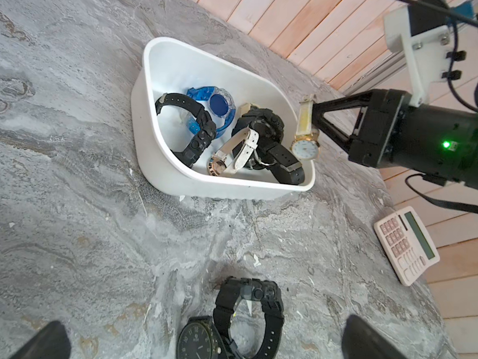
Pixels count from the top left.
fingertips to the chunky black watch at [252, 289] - 0.174 metres
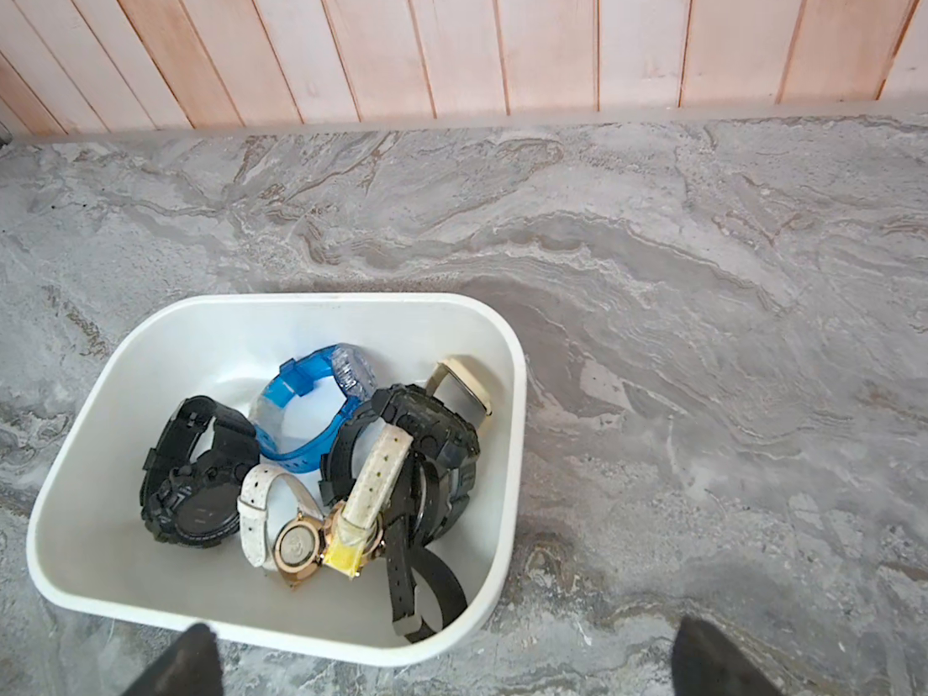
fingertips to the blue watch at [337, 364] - 0.250 metres
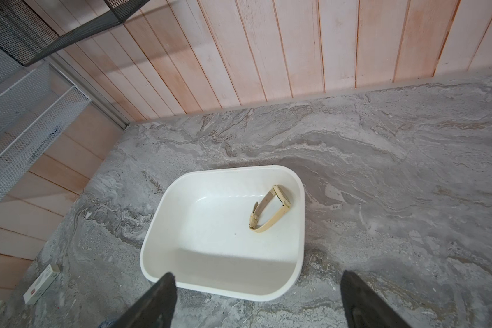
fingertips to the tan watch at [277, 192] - 0.210 metres
